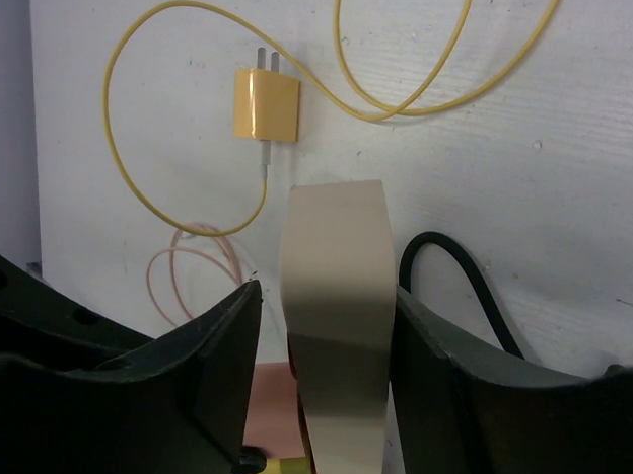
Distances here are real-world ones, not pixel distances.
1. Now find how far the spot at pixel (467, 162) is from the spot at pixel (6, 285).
211 mm
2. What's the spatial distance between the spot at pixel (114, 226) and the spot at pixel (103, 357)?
347 mm
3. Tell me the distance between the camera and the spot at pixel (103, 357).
155 mm
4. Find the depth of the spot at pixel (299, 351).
108 mm
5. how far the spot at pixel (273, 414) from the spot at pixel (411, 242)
129 mm
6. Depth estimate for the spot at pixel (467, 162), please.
210 mm
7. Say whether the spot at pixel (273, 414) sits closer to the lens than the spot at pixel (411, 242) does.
Yes
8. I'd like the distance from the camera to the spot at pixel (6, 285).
145 mm
